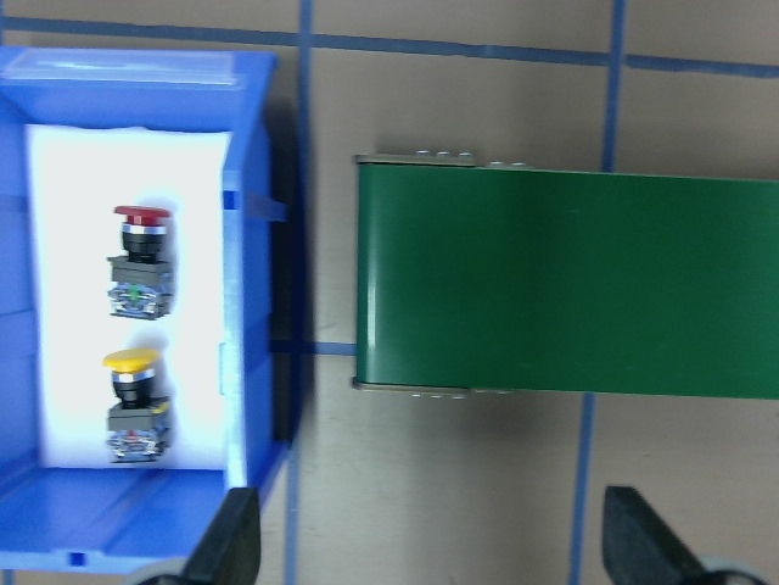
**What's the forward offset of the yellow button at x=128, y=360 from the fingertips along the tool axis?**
0.242m.

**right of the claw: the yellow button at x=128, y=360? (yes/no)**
No.

